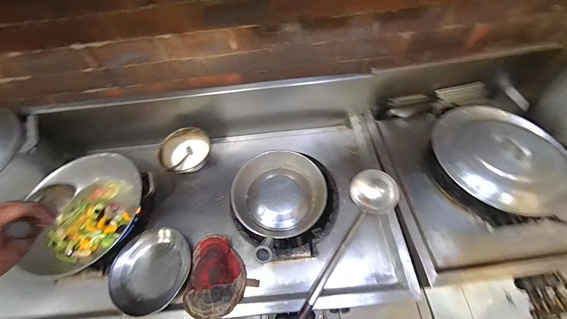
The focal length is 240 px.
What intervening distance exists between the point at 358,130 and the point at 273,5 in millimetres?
509

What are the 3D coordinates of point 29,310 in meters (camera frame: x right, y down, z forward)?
(-0.742, 0.441, 0.702)

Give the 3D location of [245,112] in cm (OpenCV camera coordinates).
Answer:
(-15.7, -19.2, 99.0)

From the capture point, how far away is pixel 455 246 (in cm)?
68.7

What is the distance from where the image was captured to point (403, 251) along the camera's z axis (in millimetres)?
662

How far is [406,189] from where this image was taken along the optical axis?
30.54 inches

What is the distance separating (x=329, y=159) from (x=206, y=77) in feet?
1.67

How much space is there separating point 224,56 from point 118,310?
0.76 meters

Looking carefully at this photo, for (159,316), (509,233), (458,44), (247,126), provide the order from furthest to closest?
(247,126) → (458,44) → (509,233) → (159,316)

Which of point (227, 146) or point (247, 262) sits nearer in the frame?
point (247, 262)

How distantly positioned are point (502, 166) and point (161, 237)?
38.62 inches

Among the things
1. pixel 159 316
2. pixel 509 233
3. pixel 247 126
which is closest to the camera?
pixel 159 316

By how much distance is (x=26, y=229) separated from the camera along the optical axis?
12.20 inches

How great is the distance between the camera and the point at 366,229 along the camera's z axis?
2.357 feet

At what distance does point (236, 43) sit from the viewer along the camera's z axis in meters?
0.71

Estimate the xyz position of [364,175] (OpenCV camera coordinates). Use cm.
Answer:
(25.2, 5.0, 74.8)

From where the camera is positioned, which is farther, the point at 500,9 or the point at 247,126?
the point at 247,126

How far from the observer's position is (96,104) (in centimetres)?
80.4

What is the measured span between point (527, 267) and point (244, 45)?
0.99 meters

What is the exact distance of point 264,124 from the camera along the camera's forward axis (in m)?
1.04

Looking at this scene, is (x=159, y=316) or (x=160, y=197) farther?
(x=160, y=197)

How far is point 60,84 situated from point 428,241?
47.95 inches

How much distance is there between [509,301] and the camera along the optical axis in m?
1.24
